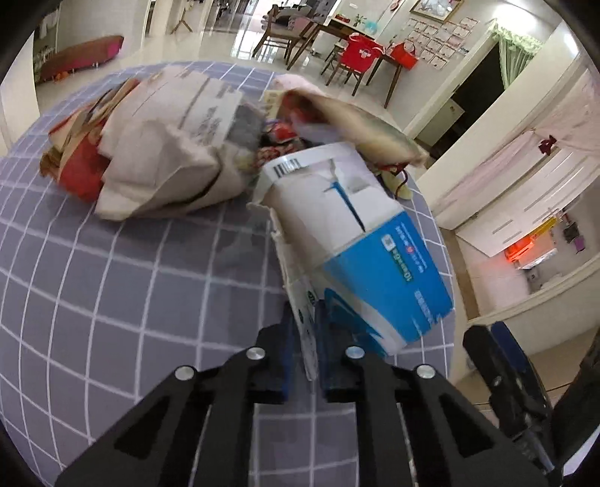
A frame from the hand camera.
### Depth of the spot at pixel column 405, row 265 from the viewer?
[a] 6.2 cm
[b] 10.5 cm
b

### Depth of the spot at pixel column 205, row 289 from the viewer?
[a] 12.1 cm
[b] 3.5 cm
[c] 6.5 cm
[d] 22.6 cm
a

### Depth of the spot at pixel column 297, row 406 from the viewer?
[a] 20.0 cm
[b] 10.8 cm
b

